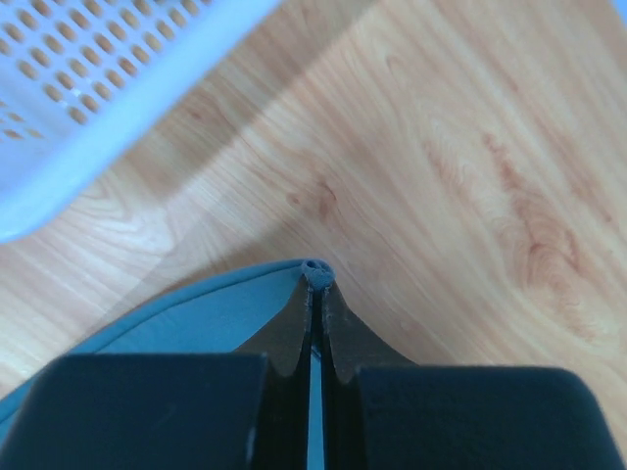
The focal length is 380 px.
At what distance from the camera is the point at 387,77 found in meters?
0.240

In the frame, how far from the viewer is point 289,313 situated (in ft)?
0.352

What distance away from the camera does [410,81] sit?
0.798 ft

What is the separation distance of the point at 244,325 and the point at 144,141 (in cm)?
12.1

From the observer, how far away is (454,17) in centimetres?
24.3

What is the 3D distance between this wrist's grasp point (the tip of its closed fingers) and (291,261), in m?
0.094

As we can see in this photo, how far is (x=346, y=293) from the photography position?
0.252 meters

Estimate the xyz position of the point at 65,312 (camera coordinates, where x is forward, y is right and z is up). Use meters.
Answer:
(0.221, -0.149, -0.044)

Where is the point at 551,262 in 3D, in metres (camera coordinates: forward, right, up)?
(0.280, 0.170, -0.019)

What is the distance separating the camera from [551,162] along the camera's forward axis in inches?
10.61

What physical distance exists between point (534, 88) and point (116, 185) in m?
0.278

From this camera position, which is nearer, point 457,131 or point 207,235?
point 207,235

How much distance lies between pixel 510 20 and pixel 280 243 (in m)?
0.212

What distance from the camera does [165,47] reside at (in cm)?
20.8

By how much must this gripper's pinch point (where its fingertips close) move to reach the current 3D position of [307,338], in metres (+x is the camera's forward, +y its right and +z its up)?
(-0.057, -0.002, -0.004)

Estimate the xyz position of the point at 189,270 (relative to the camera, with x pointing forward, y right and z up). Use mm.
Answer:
(232, -79, -20)

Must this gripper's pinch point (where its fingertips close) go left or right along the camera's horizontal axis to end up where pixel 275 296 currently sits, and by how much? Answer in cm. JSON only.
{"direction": "left", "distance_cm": 2.5}

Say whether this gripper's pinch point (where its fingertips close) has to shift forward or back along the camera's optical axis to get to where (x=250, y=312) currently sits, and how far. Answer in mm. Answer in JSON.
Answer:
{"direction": "forward", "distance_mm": 76}

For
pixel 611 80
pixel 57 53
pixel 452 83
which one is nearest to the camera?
pixel 57 53

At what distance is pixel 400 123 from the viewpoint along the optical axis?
24.5cm

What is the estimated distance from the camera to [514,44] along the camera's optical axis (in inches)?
9.98

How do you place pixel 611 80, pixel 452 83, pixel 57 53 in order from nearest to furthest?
pixel 57 53 → pixel 452 83 → pixel 611 80

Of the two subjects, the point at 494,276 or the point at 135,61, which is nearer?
the point at 135,61

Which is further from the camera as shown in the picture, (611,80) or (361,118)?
(611,80)

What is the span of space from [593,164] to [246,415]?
32.8cm

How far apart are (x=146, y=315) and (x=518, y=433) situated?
0.770 ft

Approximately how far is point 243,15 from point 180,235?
0.140 metres
